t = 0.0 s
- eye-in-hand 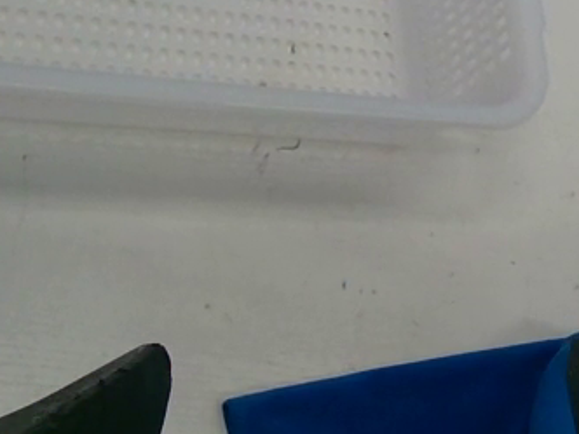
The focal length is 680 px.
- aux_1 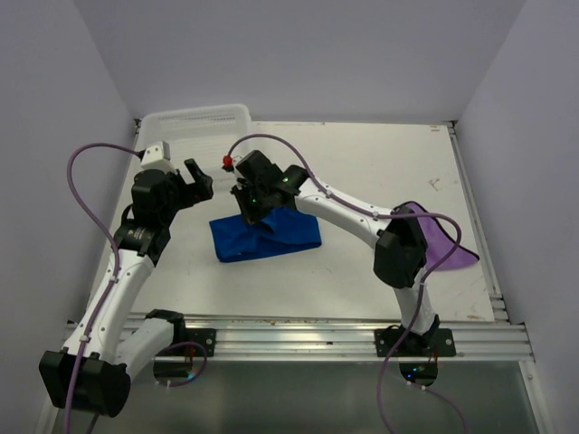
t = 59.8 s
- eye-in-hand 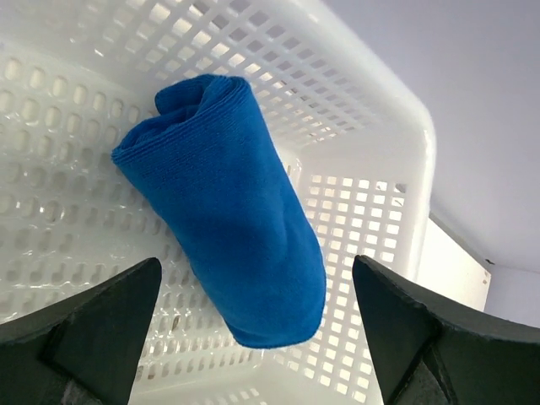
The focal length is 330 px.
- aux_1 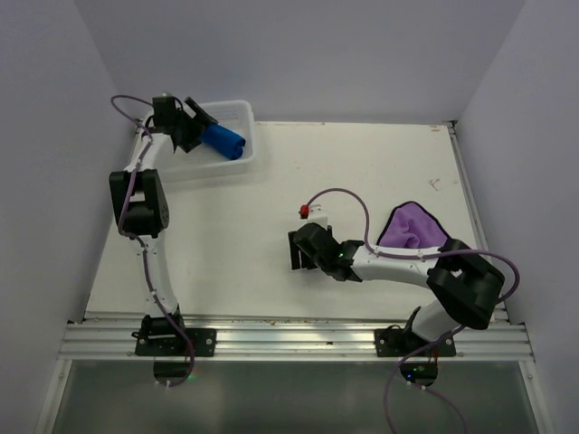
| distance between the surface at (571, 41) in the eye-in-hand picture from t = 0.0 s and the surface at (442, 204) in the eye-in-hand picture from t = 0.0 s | 7.4 inches |
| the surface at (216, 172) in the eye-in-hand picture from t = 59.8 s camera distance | 5.9 inches |
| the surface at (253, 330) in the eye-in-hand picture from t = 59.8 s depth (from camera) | 7.9 inches |
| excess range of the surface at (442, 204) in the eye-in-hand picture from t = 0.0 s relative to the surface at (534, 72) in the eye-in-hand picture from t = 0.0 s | 3.2 inches |
